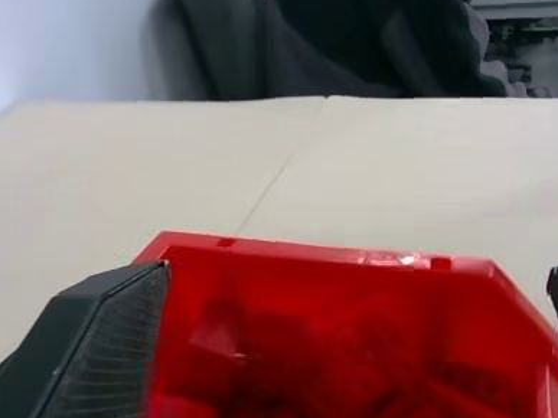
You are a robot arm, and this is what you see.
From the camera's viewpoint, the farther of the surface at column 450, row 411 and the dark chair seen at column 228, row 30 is the dark chair seen at column 228, row 30.
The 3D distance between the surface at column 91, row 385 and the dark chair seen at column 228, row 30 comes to 97.9 centimetres.
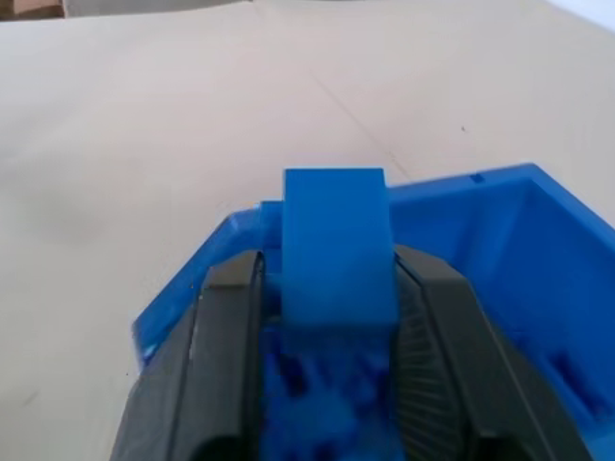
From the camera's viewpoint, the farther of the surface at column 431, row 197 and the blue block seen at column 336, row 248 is the surface at column 431, row 197.
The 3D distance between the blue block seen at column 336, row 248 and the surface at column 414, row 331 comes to 2.1 centimetres.
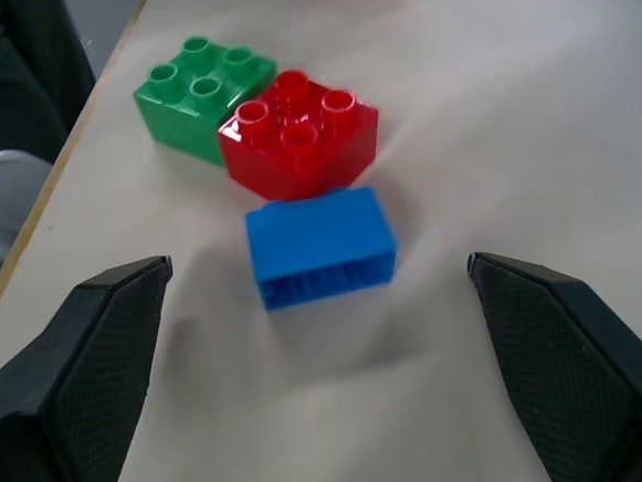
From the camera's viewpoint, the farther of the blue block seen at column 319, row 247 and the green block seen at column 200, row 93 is the green block.
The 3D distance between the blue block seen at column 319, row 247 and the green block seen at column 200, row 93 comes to 6.0 centimetres.
